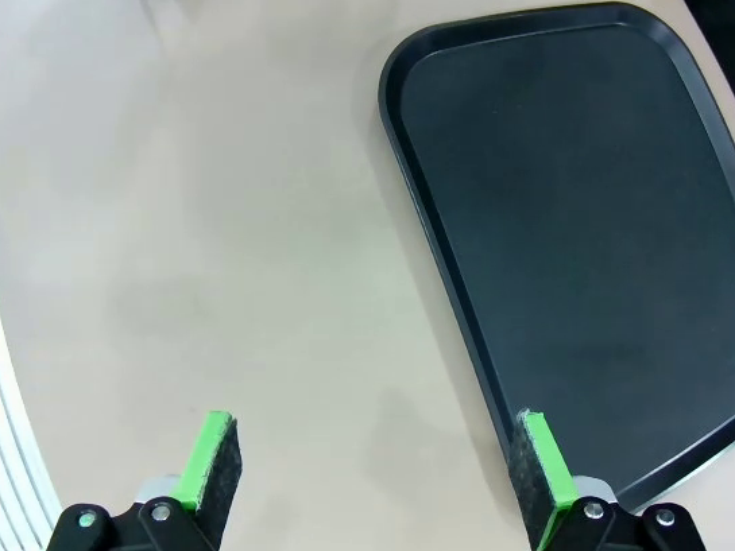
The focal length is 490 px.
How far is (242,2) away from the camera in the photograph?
0.298 meters

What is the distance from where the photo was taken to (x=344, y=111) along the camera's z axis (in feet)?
0.955

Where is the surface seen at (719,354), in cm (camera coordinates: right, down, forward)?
(25.6, 5.7, 28.4)

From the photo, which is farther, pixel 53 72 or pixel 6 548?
pixel 6 548

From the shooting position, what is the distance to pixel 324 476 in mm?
266

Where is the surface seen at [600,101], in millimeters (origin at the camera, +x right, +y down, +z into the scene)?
(163, -123, 300)

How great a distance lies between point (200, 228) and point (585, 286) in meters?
0.239

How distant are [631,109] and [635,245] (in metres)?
0.102

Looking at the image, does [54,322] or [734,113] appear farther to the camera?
[734,113]

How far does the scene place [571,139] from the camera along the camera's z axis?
0.294 m

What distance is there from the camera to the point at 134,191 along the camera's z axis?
0.279m

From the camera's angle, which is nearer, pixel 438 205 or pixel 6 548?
pixel 438 205

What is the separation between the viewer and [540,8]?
0.298 metres

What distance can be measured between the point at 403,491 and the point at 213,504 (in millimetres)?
191

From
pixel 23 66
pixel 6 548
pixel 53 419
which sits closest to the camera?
pixel 53 419

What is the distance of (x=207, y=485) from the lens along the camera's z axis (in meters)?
0.101

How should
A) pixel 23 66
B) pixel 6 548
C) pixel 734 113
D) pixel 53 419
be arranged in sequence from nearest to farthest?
1. pixel 53 419
2. pixel 23 66
3. pixel 734 113
4. pixel 6 548

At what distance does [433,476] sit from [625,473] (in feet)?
0.432

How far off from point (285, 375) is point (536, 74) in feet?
0.834

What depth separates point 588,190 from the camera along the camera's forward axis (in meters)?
0.291

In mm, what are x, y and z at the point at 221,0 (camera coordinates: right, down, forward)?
(-104, -196, 297)

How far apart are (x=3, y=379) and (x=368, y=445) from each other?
398 mm

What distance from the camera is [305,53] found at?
0.295 meters
